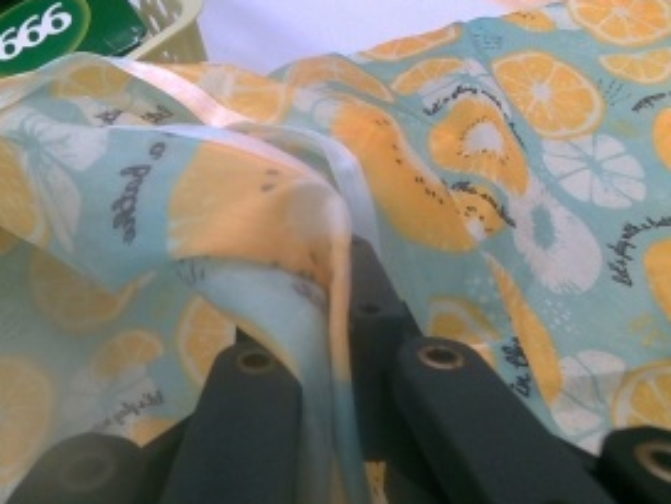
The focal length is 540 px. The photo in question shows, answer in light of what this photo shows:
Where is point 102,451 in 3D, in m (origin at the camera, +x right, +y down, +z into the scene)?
(-0.026, 0.022, 0.057)

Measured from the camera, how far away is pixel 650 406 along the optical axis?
195 mm

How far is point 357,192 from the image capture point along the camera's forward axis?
0.129 m

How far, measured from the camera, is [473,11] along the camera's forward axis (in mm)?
311

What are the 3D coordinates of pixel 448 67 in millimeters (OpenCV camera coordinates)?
(53, -89, 263)

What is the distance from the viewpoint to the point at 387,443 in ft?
0.254

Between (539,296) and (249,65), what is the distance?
7.79 inches

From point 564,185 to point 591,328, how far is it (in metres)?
0.062

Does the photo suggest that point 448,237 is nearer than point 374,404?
No

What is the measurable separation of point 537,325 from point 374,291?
14.0cm

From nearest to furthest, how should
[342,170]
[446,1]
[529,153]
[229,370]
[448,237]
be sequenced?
[229,370]
[342,170]
[448,237]
[529,153]
[446,1]

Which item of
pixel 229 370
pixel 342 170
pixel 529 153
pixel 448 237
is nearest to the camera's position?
pixel 229 370

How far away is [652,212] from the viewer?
22.8 centimetres

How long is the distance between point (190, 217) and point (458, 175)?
0.150 m

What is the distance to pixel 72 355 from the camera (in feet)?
0.714

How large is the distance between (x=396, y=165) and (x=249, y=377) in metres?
0.124

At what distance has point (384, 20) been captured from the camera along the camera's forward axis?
311mm

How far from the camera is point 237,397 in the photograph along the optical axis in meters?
0.066

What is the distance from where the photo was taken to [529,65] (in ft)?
0.860

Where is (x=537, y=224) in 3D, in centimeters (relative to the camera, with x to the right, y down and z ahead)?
(8.0, -1.1, 22.8)

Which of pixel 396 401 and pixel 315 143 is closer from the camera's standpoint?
pixel 396 401

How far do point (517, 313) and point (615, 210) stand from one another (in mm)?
62

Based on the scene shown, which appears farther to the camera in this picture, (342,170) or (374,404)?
(342,170)
